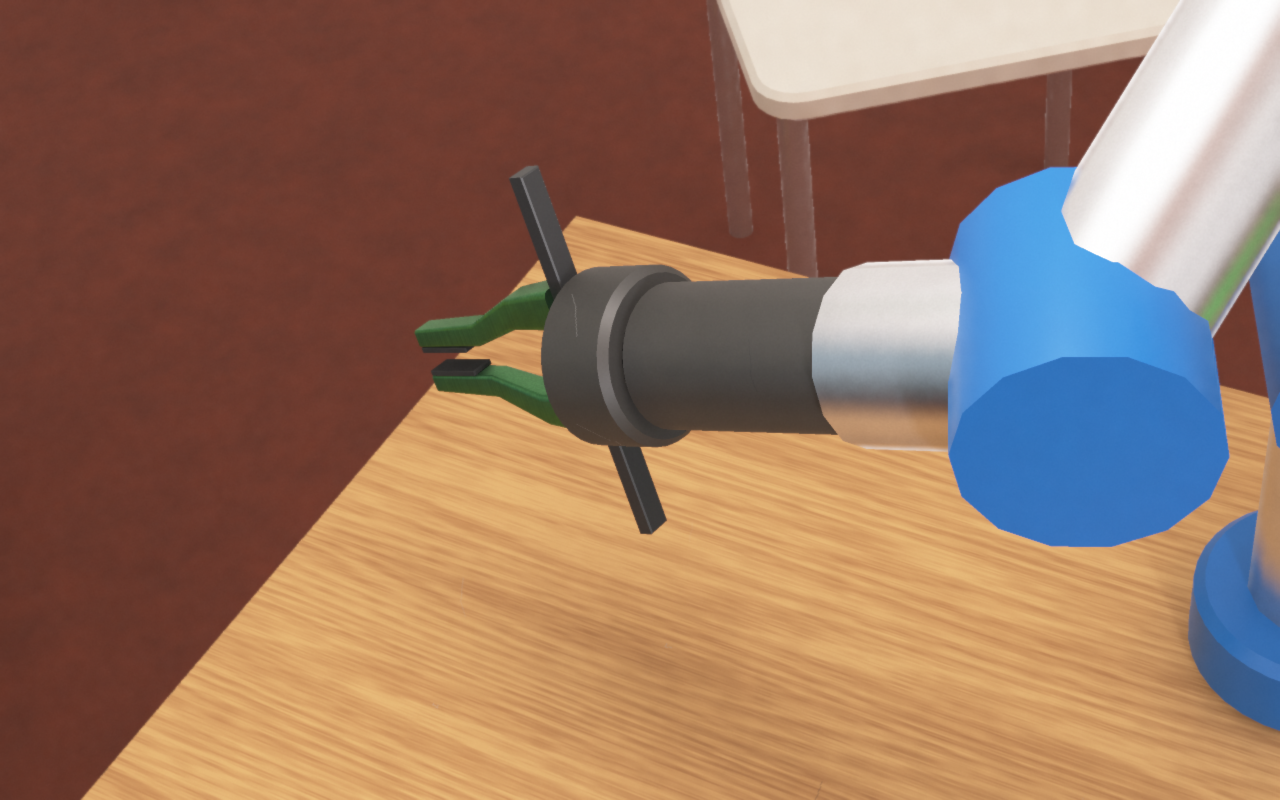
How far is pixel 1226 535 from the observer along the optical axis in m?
0.787

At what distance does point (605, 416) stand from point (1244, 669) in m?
0.267

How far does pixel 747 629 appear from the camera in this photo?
2.703 feet

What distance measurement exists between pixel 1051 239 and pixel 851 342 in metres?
0.065

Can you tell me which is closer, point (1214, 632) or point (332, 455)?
point (1214, 632)

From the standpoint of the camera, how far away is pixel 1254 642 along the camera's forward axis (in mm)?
749

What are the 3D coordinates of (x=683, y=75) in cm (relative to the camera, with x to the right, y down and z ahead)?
(5.6, -41.8, 268.0)

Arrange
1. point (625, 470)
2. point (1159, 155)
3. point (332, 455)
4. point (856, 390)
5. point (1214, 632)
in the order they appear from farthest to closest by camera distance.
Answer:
point (332, 455) → point (1214, 632) → point (625, 470) → point (856, 390) → point (1159, 155)

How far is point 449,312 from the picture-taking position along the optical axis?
238.6 centimetres

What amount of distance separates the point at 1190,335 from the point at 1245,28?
8.1 centimetres

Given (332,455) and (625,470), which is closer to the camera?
(625,470)

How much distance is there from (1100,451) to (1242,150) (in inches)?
3.35

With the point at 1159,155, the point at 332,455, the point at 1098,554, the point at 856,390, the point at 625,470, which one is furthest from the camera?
the point at 332,455

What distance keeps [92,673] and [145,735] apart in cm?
128.2

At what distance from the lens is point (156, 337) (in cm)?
241.0

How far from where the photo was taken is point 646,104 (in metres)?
2.642

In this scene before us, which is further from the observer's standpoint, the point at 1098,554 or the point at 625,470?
the point at 1098,554

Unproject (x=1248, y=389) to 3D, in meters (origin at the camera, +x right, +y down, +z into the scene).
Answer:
(0.631, -0.011, 2.159)

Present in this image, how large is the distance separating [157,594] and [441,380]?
4.803 ft

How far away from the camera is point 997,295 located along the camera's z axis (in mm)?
540

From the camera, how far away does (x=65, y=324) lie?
8.022 ft

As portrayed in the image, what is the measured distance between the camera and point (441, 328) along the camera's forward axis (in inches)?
28.05

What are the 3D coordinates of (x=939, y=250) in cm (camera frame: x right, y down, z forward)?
(34.1, -17.0, 237.3)
